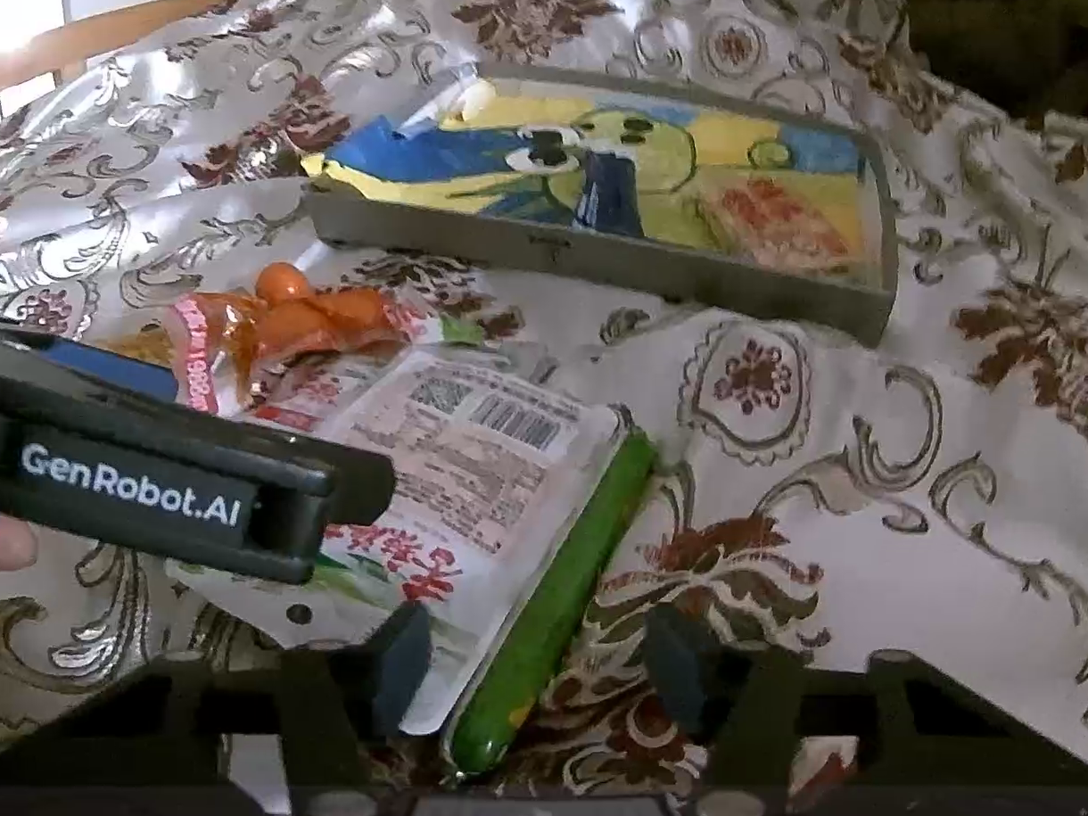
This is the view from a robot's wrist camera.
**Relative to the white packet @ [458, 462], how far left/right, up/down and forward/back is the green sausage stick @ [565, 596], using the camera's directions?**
36 millimetres to the right, then 39 millimetres down, then 38 millimetres back

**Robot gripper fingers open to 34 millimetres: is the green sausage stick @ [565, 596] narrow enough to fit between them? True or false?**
true

